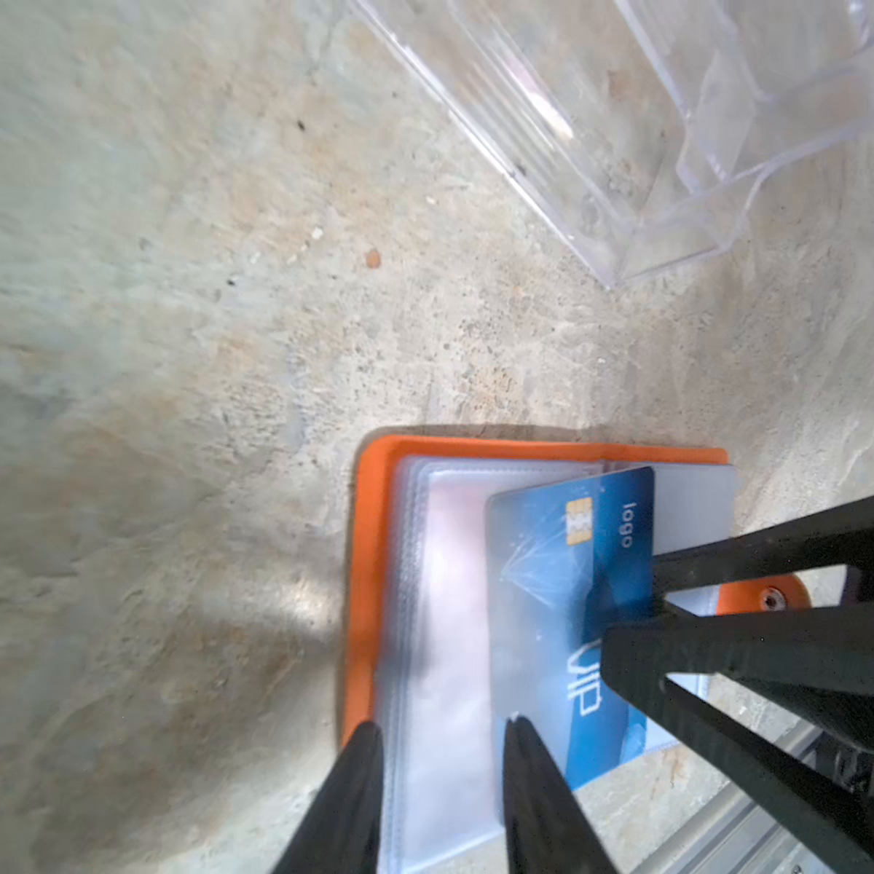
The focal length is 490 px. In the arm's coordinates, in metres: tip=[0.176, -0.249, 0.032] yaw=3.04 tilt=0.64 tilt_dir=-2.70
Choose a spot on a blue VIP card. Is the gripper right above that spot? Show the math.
Blue VIP card: pixel (555, 606)
Where the gripper would land: (399, 705)
Gap right in the picture: about 0.038 m
Gap up in the picture: about 0.015 m
Picture right, in the arm's axes = (cos(yaw), sin(yaw)) = (cos(3.04), sin(3.04)) = (-0.995, 0.101)
Picture up, in the arm's axes = (-sin(yaw), cos(yaw)) = (-0.101, -0.995)
Move = gap right * picture right + gap up * picture up = 0.038 * (-0.995, 0.101) + 0.015 * (-0.101, -0.995) = (-0.039, -0.011) m
New position = tip + move = (0.176, -0.249) + (-0.039, -0.011) = (0.137, -0.260) m
Length of the move = sqrt((-0.039)^2 + (-0.011)^2) = 0.041 m
Lined up (within 0.02 m)? 0.041 >= 0.02, so no
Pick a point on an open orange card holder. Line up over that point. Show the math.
Open orange card holder: pixel (365, 566)
Where the gripper would land: (399, 705)
Gap right in the picture: about -0.003 m
Gap up in the picture: about 0.027 m
Picture right, in the arm's axes = (cos(yaw), sin(yaw)) = (cos(3.04), sin(3.04)) = (-0.995, 0.101)
Picture up, in the arm's axes = (-sin(yaw), cos(yaw)) = (-0.101, -0.995)
Move = gap right * picture right + gap up * picture up = -0.003 * (-0.995, 0.101) + 0.027 * (-0.101, -0.995) = (0.000, -0.027) m
New position = tip + move = (0.176, -0.249) + (0.000, -0.027) = (0.176, -0.276) m
Length of the move = sqrt(0.000^2 + (-0.027)^2) = 0.027 m
Lined up to begin with (within 0.02 m)? 0.027 >= 0.02, so no
